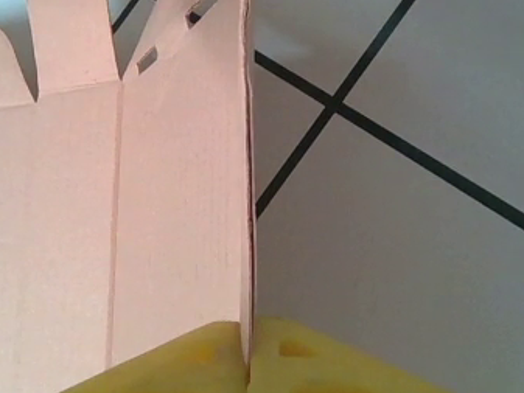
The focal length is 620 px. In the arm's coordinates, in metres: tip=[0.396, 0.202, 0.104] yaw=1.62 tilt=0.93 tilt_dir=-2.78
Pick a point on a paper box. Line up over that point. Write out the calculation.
Paper box: pixel (3, 241)
Where the gripper would land: (370, 369)
Gap right in the picture ≈ -0.132 m
Gap up in the picture ≈ 0.048 m
Picture right, in the arm's axes = (cos(yaw), sin(yaw)) = (cos(1.62), sin(1.62)) = (-0.049, 0.999)
Picture up, in the arm's axes = (-sin(yaw), cos(yaw)) = (-0.999, -0.049)
Move = gap right × picture right + gap up × picture up = -0.132 × (-0.049, 0.999) + 0.048 × (-0.999, -0.049) = (-0.041, -0.134) m
Goal = tip + move = (0.396, 0.202) + (-0.041, -0.134) = (0.355, 0.068) m
Length of the move = √((-0.041)² + (-0.134)²) = 0.140 m
Lined up already (within 0.02 m)? 0.140 ≥ 0.02, so no
